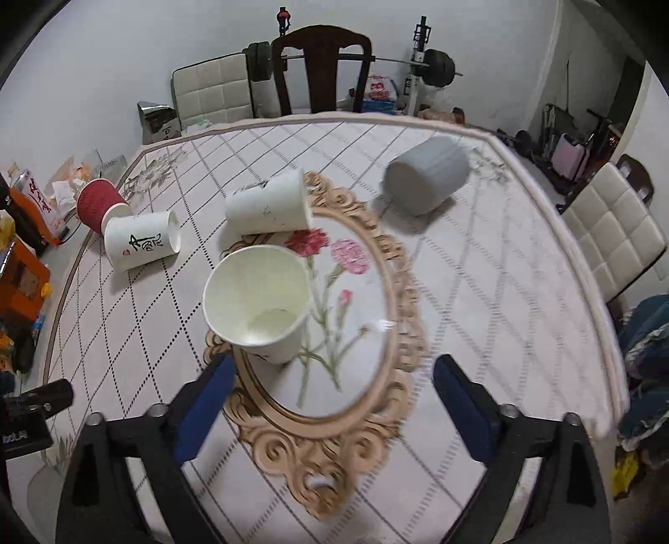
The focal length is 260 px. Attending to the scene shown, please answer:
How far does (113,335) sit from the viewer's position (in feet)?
0.73

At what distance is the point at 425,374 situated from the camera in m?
0.22

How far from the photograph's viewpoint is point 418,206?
11.51 inches

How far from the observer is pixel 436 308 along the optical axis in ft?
0.82

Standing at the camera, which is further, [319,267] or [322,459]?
[319,267]

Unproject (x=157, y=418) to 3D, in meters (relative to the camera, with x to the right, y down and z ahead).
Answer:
(-0.056, 0.043, 0.060)

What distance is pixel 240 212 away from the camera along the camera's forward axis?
255 mm

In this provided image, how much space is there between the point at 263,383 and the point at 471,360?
0.20 m

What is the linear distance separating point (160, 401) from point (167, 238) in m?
0.18

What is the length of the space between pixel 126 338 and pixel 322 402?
0.766 ft

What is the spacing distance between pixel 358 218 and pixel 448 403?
0.848ft

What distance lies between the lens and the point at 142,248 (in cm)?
23.7

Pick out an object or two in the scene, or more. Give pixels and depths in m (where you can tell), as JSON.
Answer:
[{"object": "mug", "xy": [425, 178], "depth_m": 0.259}, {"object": "ribbed cup", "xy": [98, 205]}, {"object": "table", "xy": [481, 293], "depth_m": 0.261}, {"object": "upright paper cup", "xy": [259, 306]}, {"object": "chair", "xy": [320, 71], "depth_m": 0.806}, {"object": "lettered cup", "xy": [142, 243], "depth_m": 0.235}]

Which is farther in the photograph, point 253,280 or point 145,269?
point 145,269

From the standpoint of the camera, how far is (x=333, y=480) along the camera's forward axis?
169mm

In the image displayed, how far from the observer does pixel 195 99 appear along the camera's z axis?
2.927 feet

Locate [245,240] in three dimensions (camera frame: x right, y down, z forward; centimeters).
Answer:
(-10.3, -5.2, 29.4)

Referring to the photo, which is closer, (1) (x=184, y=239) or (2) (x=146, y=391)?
(2) (x=146, y=391)
